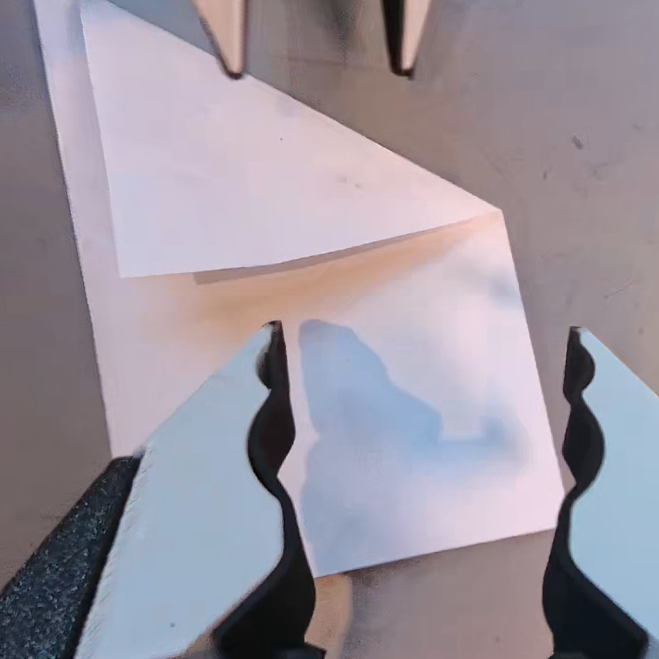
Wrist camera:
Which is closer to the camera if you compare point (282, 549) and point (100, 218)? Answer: point (282, 549)
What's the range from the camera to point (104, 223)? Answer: around 206 mm
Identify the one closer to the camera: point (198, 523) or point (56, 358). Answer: point (198, 523)
